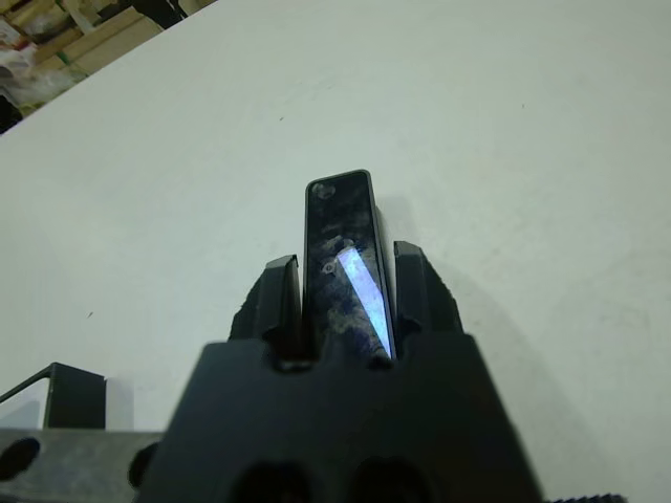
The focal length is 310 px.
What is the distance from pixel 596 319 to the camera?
4.19 inches

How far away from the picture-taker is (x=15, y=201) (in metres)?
0.25

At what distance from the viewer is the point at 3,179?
0.28 m
